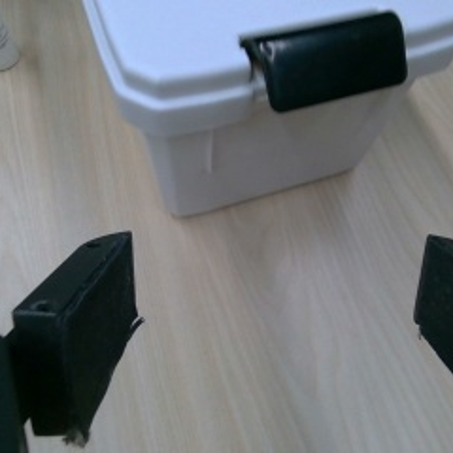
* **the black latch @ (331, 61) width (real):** 2.9 centimetres
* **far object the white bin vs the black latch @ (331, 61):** the white bin
